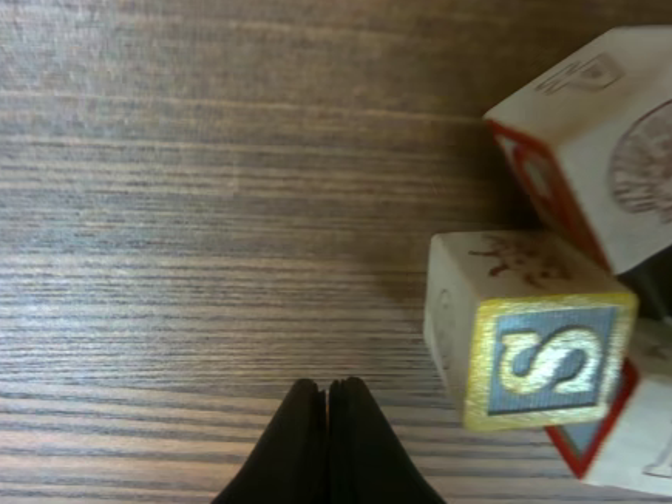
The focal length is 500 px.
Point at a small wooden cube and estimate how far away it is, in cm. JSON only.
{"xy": [529, 311], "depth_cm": 8.8}
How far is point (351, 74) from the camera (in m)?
0.100
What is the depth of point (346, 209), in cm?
11.0
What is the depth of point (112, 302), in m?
0.115
